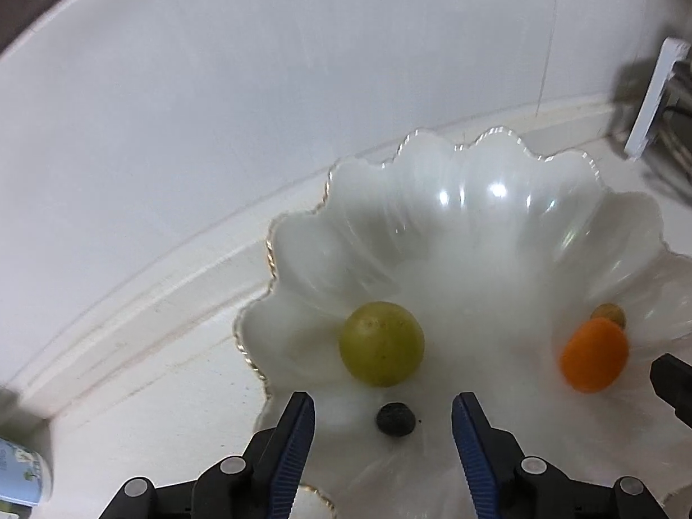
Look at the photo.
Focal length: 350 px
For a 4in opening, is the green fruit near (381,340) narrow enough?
Yes.
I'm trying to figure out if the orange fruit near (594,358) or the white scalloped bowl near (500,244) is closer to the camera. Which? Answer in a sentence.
That's the orange fruit.
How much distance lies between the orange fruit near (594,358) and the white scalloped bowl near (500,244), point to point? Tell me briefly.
roughly 4.4in
